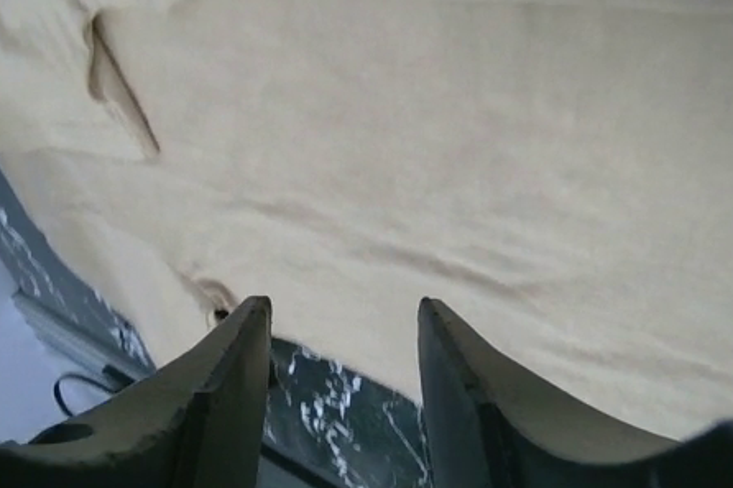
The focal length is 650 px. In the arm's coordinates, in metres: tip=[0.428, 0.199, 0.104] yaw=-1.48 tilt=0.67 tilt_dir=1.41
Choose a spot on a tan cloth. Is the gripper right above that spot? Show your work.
Tan cloth: at (531, 76)
Spot straight below the gripper: (519, 135)
Offset right in the picture ≈ 0.001 m
Offset up in the picture ≈ 0.021 m
Picture right, in the arm's axes = (cos(yaw), sin(yaw)) = (cos(-1.48), sin(-1.48)) = (0.091, -0.996)
Picture up, in the arm's axes = (-sin(yaw), cos(yaw)) = (0.996, 0.091)
Move = offset right * picture right + offset up * picture up = 0.001 * (0.091, -0.996) + 0.021 * (0.996, 0.091) = (0.021, 0.001) m
Goal = tip + move = (0.428, 0.199) + (0.021, 0.001) = (0.449, 0.200) m
Length of the move = sqrt(0.021^2 + 0.001^2) = 0.021 m
Lined up (within 0.02 m)? 0.021 >= 0.02, so no
